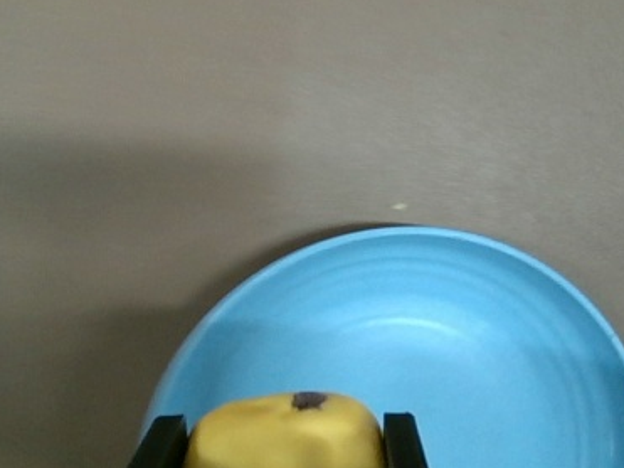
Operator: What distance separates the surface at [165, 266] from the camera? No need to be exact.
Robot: ~25 cm
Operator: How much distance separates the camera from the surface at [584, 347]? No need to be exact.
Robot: ~25 cm
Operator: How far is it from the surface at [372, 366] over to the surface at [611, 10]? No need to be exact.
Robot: ~17 cm
